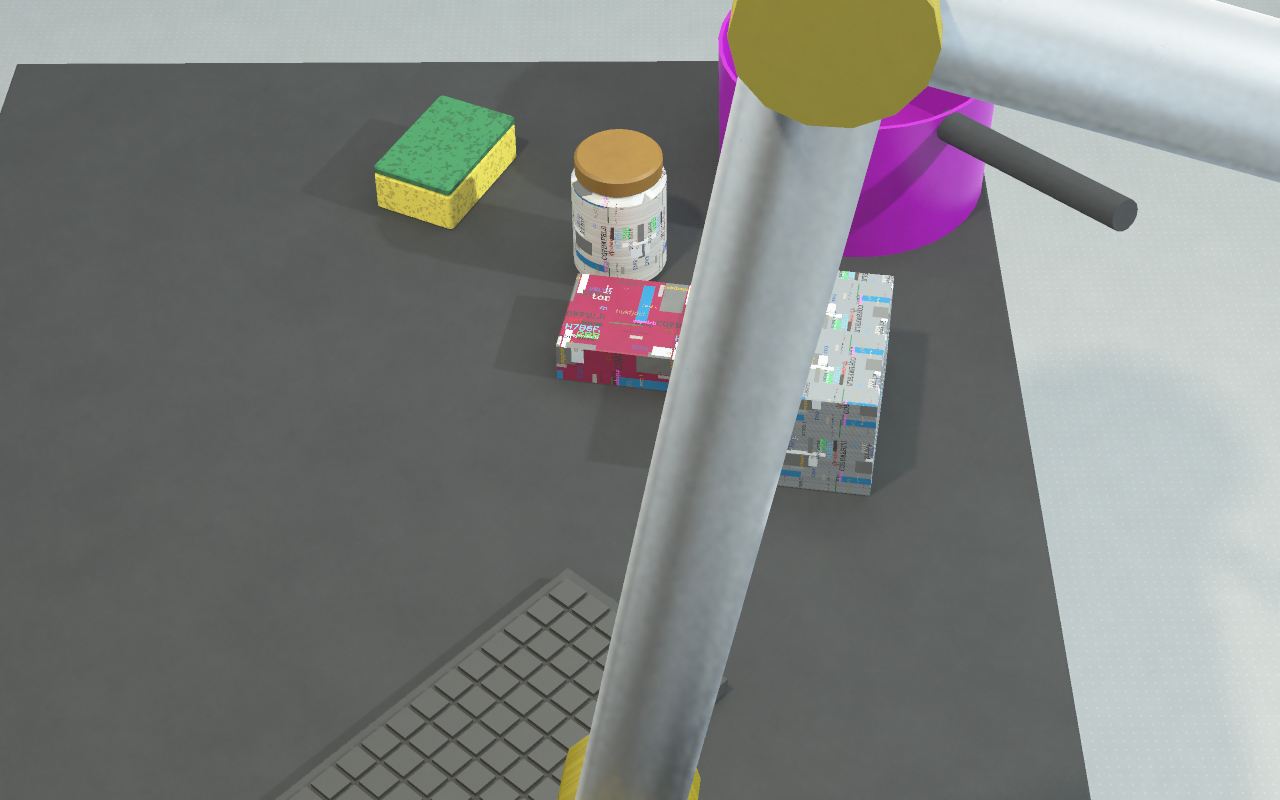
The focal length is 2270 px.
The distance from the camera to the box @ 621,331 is 5.0 ft.
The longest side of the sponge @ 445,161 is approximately 0.3 ft.
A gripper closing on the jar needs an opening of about 0.2 ft.
